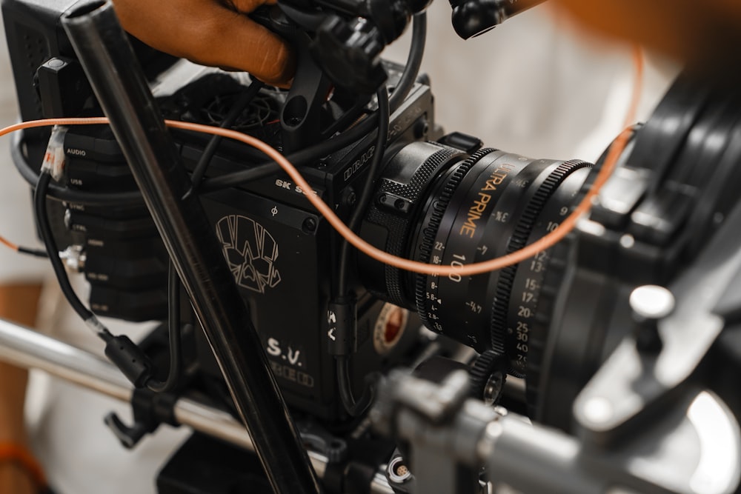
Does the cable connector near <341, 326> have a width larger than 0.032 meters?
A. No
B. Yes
A
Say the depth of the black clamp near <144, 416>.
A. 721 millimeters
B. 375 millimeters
A
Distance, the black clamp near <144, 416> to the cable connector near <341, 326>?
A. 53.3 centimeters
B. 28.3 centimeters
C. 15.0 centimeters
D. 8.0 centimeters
C
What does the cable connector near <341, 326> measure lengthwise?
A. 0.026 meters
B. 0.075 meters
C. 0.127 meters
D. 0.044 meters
A
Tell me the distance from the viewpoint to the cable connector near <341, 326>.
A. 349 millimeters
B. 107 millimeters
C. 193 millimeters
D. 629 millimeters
D
